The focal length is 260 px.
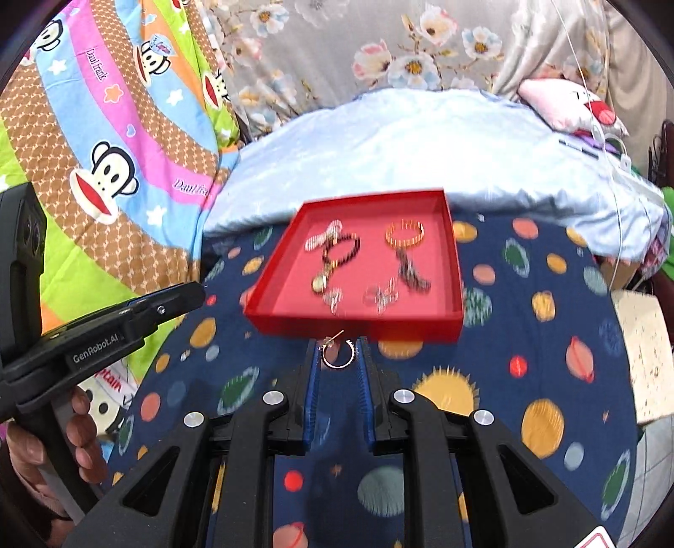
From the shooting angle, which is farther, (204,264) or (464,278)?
(204,264)

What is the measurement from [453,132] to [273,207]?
0.522 m

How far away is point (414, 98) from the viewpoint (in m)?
0.818

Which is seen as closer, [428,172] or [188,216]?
[428,172]

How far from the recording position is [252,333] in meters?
0.332

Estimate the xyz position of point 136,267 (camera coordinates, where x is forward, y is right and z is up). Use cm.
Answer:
(42.6, -42.4, 3.4)

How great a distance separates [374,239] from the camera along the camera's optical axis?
1.301ft

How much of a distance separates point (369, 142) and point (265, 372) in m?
0.599

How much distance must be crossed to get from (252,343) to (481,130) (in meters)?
0.764

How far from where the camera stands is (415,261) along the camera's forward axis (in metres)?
0.342

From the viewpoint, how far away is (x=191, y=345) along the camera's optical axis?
1.142 ft

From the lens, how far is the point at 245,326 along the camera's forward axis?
345 millimetres

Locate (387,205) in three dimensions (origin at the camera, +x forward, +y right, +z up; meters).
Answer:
(0.408, 0.080, 0.128)

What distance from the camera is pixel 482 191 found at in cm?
36.9

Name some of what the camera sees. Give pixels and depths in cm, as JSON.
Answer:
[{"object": "red cardboard tray", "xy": [358, 324], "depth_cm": 25.4}, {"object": "space-print bedspread", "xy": [526, 337], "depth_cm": 22.4}]

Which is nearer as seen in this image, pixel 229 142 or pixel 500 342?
pixel 500 342

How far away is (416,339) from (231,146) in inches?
38.66

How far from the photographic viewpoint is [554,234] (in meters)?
0.305
